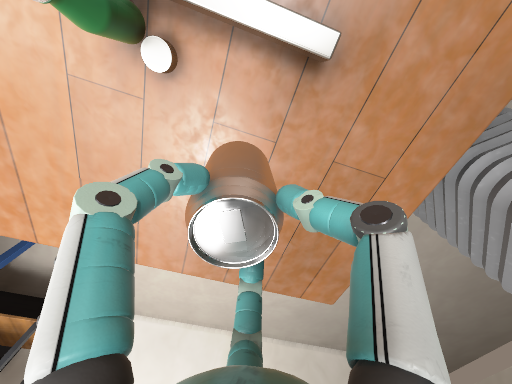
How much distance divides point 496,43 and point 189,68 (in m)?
0.546

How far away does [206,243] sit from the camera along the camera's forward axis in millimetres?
124

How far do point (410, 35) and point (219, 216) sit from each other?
1.525ft

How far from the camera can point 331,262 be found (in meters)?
0.619

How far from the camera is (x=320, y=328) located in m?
2.388

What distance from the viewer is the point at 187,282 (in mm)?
1982

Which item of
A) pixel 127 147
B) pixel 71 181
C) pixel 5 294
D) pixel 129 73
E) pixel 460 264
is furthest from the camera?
pixel 5 294

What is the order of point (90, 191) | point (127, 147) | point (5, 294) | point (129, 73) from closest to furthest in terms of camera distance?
point (90, 191)
point (129, 73)
point (127, 147)
point (5, 294)

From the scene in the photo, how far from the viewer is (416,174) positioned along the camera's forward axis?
0.471m

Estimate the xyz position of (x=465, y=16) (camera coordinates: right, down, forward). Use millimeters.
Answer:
(348, -292, 331)

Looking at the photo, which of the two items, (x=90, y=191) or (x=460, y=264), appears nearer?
(x=90, y=191)

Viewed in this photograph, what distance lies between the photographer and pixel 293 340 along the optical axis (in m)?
2.531

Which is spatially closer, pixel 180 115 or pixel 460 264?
pixel 180 115

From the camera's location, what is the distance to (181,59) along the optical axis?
36.2 cm

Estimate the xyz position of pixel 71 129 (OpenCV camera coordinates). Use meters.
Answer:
(-0.393, -0.133, 0.424)

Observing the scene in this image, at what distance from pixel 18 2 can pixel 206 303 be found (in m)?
2.379

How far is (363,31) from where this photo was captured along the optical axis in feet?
1.119

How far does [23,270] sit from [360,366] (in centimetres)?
300.8

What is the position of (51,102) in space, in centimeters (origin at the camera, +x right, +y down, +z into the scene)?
(-40.9, -17.9, 39.8)

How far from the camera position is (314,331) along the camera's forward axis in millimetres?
2422

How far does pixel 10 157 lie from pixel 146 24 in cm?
44.4

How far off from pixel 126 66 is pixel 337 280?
2.587ft

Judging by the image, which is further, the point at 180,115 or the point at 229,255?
the point at 180,115
